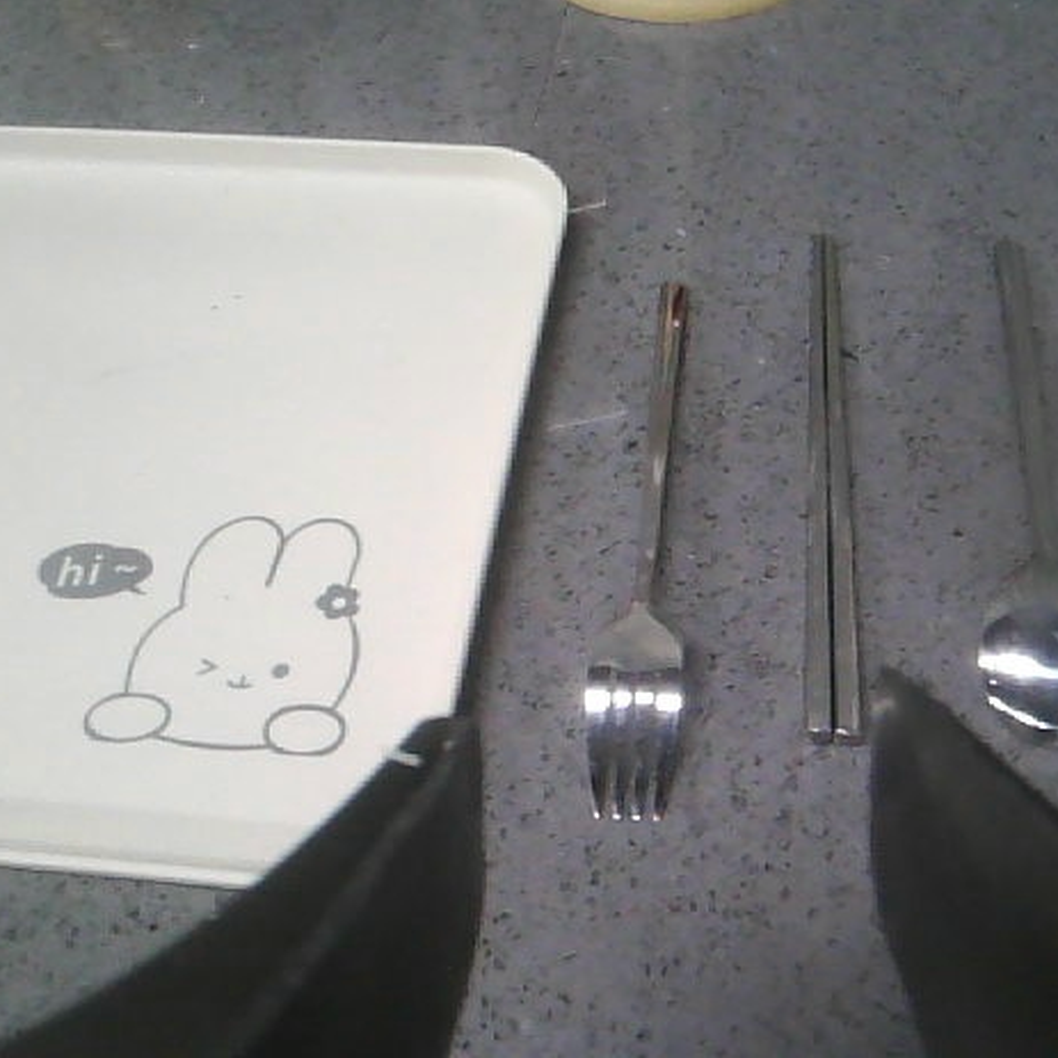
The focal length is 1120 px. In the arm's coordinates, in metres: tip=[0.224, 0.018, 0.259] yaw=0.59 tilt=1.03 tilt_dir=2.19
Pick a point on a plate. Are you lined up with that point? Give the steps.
Plate: pixel (234, 359)
Spot straight below the gripper: below the picture
Offset right in the picture ≈ -0.150 m
Offset up in the picture ≈ 0.213 m
Picture right, in the arm's axes = (cos(yaw), sin(yaw)) = (cos(0.59), sin(0.59)) = (0.831, 0.556)
Picture up, in the arm's axes = (-sin(yaw), cos(yaw)) = (-0.556, 0.831)
Move = offset right × picture right + offset up × picture up = -0.150 × (0.831, 0.556) + 0.213 × (-0.556, 0.831) = (-0.243, 0.094) m
New position = tip + move = (0.224, 0.018) + (-0.243, 0.094) = (-0.019, 0.112) m
Distance to move = √((-0.243)² + 0.094²) = 0.261 m
Lined up (within 0.02 m)? 0.261 ≥ 0.02, so no
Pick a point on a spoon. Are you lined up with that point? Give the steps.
Spoon: pixel (1050, 659)
Spot straight below the gripper: below the picture
Offset right in the picture ≈ 0.087 m
Offset up in the picture ≈ 0.098 m
Picture right, in the arm's axes = (cos(yaw), sin(yaw)) = (cos(0.59), sin(0.59)) = (0.831, 0.556)
Picture up, in the arm's axes = (-sin(yaw), cos(yaw)) = (-0.556, 0.831)
Move = offset right × picture right + offset up × picture up = 0.087 × (0.831, 0.556) + 0.098 × (-0.556, 0.831) = (0.018, 0.130) m
New position = tip + move = (0.224, 0.018) + (0.018, 0.130) = (0.242, 0.148) m
Distance to move = √(0.018² + 0.130²) = 0.131 m
Lined up (within 0.02 m)? 0.131 ≥ 0.02, so no
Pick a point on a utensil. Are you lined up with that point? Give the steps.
Utensil: pixel (832, 645)
Spot straight below the gripper: below the picture
Offset right in the picture ≈ 0.032 m
Offset up in the picture ≈ 0.104 m
Picture right, in the arm's axes = (cos(yaw), sin(yaw)) = (cos(0.59), sin(0.59)) = (0.831, 0.556)
Picture up, in the arm's axes = (-sin(yaw), cos(yaw)) = (-0.556, 0.831)
Move = offset right × picture right + offset up × picture up = 0.032 × (0.831, 0.556) + 0.104 × (-0.556, 0.831) = (-0.031, 0.104) m
New position = tip + move = (0.224, 0.018) + (-0.031, 0.104) = (0.193, 0.122) m
Distance to move = √((-0.031)² + 0.104²) = 0.109 m
Lined up (within 0.02 m)? 0.109 ≥ 0.02, so no
